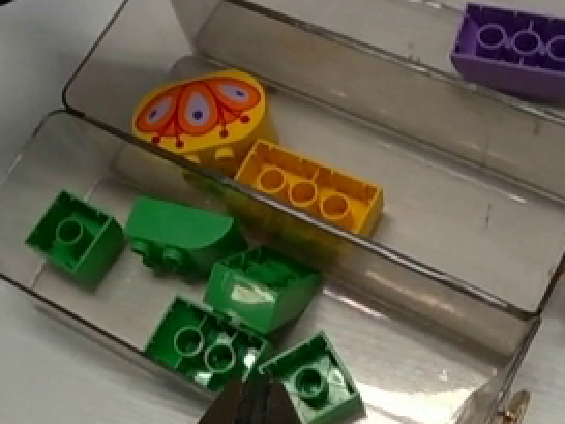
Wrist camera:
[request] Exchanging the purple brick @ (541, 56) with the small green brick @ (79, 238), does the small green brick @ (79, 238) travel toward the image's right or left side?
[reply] right
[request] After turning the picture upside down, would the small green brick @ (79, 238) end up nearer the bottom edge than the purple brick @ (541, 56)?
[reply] no
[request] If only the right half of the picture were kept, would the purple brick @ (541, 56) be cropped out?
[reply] no
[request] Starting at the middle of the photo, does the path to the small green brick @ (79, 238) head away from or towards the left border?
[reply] towards
